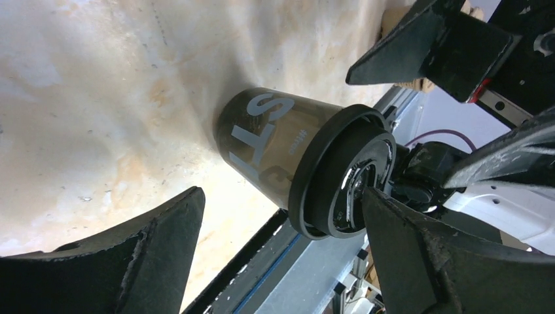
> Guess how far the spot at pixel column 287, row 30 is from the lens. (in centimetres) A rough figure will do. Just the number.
23
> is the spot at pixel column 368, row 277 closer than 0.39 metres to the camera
nope
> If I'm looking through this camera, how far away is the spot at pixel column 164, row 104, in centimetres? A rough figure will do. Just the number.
17
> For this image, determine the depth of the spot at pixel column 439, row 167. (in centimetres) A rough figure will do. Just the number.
40
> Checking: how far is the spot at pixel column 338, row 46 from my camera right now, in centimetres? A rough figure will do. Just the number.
29
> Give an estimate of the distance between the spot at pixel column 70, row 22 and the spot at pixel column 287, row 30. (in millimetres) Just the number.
149
